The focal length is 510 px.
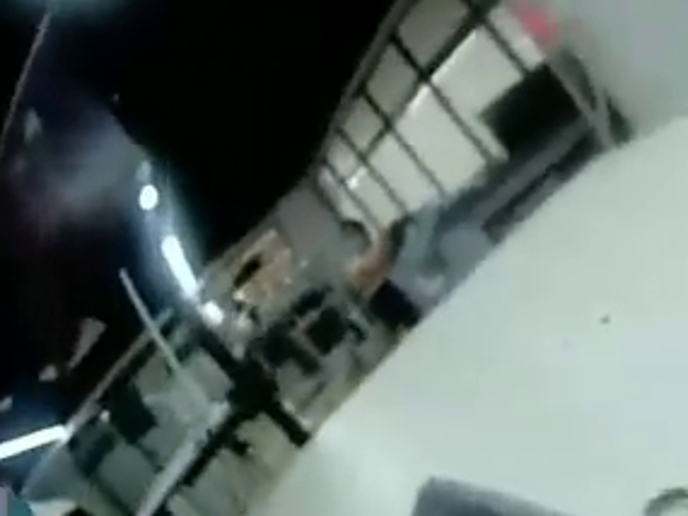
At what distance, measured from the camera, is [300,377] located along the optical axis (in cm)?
512.2

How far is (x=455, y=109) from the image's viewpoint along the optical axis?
429.1 centimetres

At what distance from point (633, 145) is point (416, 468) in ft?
2.46

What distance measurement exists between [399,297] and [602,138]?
1481 mm

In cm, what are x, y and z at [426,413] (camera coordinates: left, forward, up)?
(-7.4, 46.7, -14.8)

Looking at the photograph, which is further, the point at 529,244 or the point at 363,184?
the point at 363,184

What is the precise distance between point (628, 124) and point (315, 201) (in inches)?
177.29

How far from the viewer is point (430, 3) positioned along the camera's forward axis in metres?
3.81

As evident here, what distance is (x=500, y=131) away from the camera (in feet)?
12.28

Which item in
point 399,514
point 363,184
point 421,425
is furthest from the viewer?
point 363,184

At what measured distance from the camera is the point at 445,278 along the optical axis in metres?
2.48

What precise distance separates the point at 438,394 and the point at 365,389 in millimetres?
285

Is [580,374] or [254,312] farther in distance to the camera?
[254,312]

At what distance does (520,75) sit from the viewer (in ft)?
11.63

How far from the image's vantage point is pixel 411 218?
110.22 inches

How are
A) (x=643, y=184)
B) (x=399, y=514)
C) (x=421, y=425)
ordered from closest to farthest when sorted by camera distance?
(x=399, y=514), (x=421, y=425), (x=643, y=184)

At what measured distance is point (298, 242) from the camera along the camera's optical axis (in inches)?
247.01

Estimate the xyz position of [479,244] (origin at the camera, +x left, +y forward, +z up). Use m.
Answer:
(-0.590, 2.184, 0.060)

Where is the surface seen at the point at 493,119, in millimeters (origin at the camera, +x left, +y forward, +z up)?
(-1087, 3729, 1086)

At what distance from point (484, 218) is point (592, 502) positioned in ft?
6.77

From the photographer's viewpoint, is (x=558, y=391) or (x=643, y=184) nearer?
(x=558, y=391)

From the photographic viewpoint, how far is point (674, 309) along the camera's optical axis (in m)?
0.27

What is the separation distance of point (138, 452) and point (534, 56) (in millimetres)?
4026
